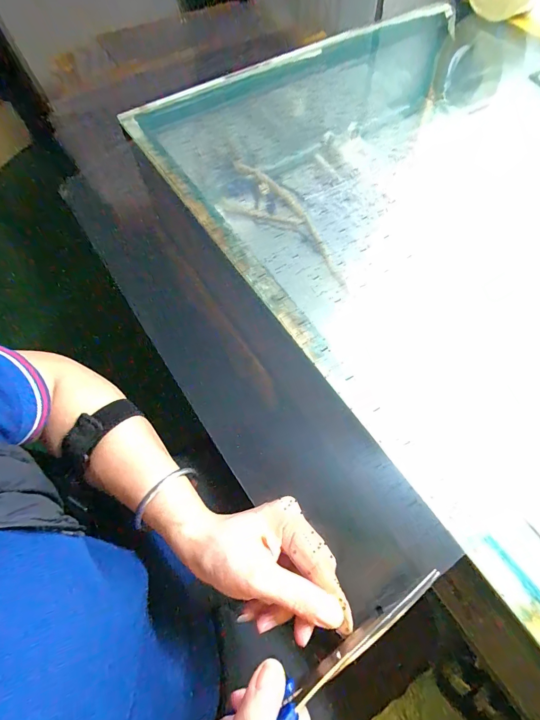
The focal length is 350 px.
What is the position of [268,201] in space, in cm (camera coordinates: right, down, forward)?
(0.2, -27.3, 62.1)

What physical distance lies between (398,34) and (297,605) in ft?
2.640

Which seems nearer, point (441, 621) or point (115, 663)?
point (115, 663)

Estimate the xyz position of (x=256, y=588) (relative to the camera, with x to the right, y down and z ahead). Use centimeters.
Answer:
(-0.7, 14.3, 21.1)

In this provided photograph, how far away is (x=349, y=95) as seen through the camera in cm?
64.8

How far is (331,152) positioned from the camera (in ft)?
2.203

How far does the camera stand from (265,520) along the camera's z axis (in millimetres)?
241

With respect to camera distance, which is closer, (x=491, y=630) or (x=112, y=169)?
(x=491, y=630)

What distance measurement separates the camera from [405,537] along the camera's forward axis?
0.221 m

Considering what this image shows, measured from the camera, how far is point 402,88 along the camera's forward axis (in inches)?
27.22

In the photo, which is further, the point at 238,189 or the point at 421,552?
the point at 238,189

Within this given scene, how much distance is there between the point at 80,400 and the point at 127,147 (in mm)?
347

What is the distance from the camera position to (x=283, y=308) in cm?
32.0

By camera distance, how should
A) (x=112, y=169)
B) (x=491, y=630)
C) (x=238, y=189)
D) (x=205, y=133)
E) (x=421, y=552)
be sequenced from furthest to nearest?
(x=238, y=189)
(x=205, y=133)
(x=112, y=169)
(x=491, y=630)
(x=421, y=552)

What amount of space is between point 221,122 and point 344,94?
0.257 m

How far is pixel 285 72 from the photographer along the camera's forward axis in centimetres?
52.5

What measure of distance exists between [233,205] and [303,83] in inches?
8.17

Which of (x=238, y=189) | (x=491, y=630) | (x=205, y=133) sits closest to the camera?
(x=491, y=630)

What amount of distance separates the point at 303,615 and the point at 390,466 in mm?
111

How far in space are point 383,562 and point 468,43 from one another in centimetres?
86.1

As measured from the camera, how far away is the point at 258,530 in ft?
0.775

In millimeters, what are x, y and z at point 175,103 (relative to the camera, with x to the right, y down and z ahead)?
(-122, -342, 493)

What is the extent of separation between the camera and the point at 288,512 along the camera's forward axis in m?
0.238
